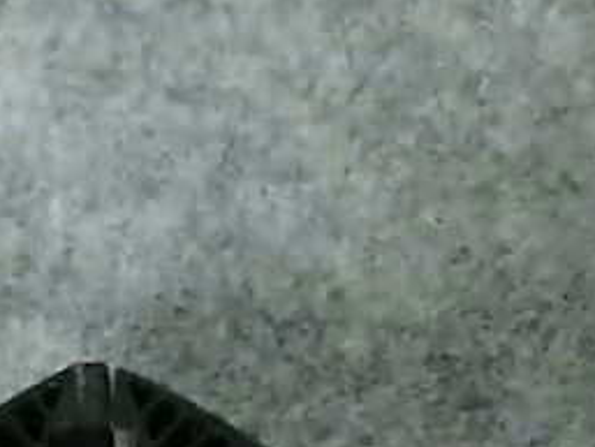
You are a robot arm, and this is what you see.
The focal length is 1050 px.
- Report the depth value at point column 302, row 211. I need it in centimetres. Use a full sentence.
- Point column 302, row 211 appears at a camera distance of 13 cm.
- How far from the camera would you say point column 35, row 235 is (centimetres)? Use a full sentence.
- In camera coordinates, point column 35, row 235 has a depth of 13 cm.
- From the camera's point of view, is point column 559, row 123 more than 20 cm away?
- no
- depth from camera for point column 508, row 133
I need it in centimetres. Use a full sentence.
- By my estimate, point column 508, row 133 is 13 cm from the camera.
